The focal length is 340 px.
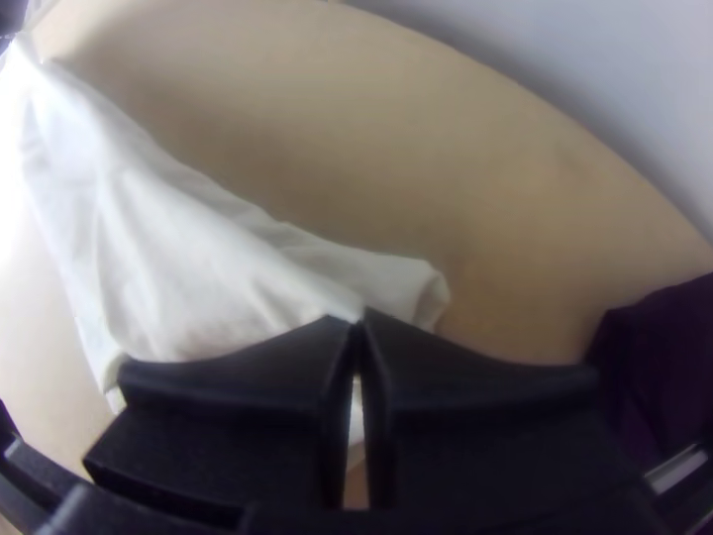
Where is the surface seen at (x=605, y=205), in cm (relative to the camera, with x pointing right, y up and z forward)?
(18.3, 4.0, 19.8)

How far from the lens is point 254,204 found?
207mm

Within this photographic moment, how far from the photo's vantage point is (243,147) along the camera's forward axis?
21.5 centimetres

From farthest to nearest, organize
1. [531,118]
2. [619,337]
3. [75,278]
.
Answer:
[531,118], [75,278], [619,337]

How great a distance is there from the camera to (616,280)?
0.189 m

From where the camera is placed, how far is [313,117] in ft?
0.712

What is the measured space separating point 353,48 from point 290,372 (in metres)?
0.256

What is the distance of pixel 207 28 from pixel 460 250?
299mm

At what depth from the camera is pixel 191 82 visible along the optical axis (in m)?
0.228

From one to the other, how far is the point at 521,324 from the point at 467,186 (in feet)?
0.306

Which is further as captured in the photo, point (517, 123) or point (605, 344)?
point (517, 123)

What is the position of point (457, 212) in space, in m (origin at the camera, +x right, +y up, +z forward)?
(0.062, 0.033, 0.202)

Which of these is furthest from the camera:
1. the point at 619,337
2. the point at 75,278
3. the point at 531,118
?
the point at 531,118

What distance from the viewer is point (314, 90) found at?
8.69 inches

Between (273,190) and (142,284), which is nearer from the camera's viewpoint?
(142,284)

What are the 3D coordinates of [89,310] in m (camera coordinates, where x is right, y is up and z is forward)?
(-0.178, -0.035, 0.176)

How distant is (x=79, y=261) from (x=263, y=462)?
0.235m

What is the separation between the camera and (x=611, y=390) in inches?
6.18

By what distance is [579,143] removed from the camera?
20.7 centimetres

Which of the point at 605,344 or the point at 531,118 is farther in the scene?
the point at 531,118

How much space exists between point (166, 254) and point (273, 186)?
3.16 inches

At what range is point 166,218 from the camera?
17.5cm

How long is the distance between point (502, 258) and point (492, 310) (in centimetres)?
3.3
